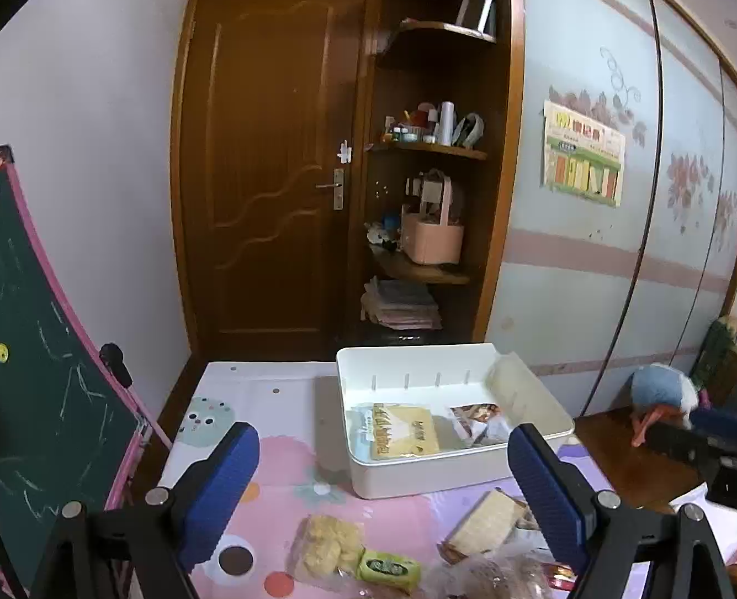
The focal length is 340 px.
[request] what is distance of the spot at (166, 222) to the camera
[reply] 1352 millimetres
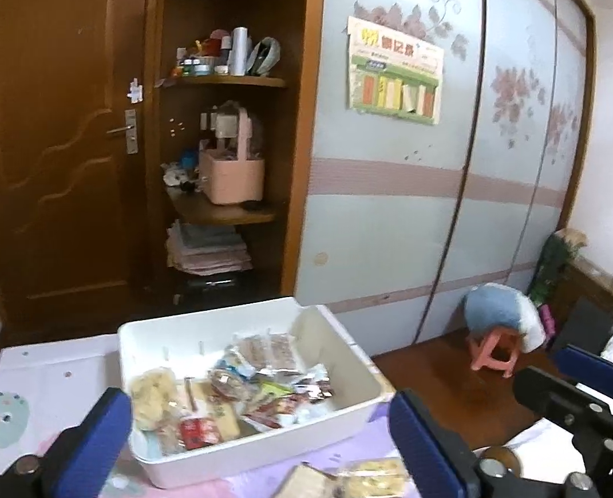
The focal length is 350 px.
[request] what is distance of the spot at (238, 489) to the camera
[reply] 343 millimetres
